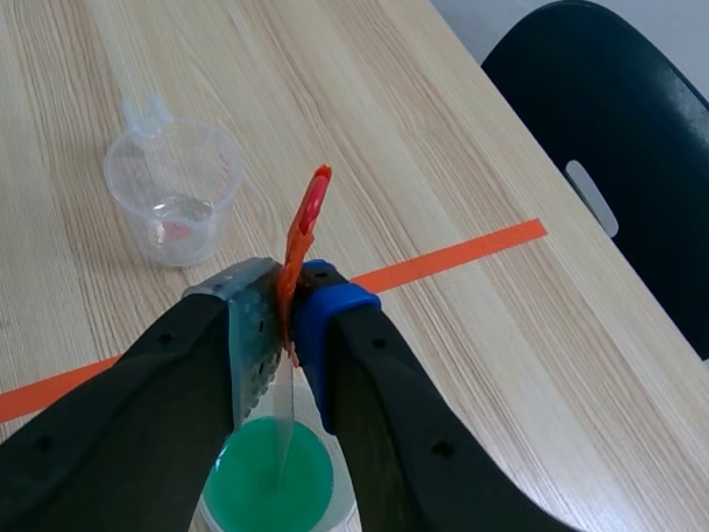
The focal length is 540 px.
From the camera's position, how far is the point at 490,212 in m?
0.522

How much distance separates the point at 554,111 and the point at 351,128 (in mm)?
270

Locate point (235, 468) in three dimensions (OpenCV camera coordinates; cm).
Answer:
(-8.0, 13.6, 35.3)

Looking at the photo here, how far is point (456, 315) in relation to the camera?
0.457 meters

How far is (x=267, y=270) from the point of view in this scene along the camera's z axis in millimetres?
121

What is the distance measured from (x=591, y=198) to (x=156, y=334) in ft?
2.233

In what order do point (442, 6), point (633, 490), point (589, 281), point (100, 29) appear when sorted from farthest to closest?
point (442, 6) → point (100, 29) → point (589, 281) → point (633, 490)

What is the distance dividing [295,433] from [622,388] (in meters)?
0.285

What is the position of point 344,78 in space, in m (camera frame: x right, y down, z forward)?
(-0.011, -0.201, 0.573)

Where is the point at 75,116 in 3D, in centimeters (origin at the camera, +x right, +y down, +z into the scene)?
(-25.5, -13.7, 47.7)

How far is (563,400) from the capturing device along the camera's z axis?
44.0 cm

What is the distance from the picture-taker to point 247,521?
1.110ft

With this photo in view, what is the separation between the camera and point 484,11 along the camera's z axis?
3.017ft

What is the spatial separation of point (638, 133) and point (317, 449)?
0.477m

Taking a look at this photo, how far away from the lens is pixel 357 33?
61.4 centimetres

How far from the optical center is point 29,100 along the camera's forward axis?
1.558 feet

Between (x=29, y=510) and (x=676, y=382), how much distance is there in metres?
0.528

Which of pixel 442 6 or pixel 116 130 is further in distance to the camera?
pixel 442 6

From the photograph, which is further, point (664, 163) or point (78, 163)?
point (664, 163)

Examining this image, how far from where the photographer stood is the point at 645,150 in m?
0.571

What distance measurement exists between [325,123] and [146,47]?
0.659 ft

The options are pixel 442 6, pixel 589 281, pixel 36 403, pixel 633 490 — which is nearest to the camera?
pixel 36 403

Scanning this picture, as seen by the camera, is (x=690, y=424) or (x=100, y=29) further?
(x=100, y=29)
